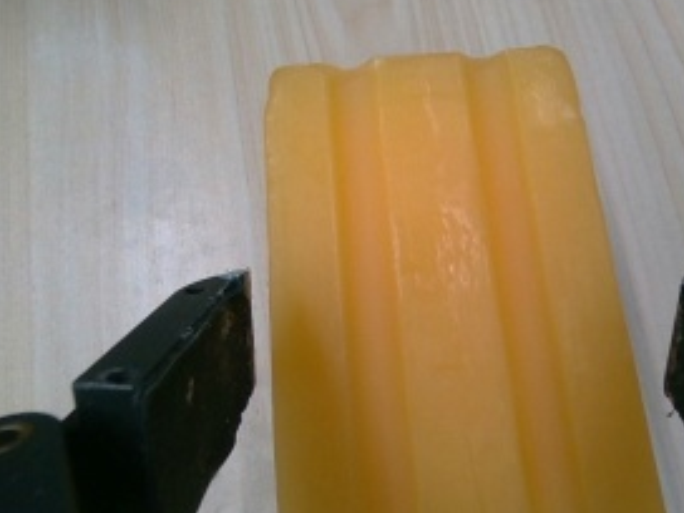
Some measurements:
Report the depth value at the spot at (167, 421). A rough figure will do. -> About 71 mm from the camera.
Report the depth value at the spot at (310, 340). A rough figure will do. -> About 111 mm from the camera.
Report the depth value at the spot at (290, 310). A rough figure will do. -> About 113 mm from the camera.
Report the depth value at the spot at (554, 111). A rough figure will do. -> About 118 mm from the camera.
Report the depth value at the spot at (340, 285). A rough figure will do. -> About 113 mm from the camera.
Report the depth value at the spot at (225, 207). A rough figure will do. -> About 216 mm from the camera.
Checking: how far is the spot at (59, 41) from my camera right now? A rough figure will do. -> I'd say 245 mm.
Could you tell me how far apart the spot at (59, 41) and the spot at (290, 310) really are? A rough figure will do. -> Straight line: 198 mm.
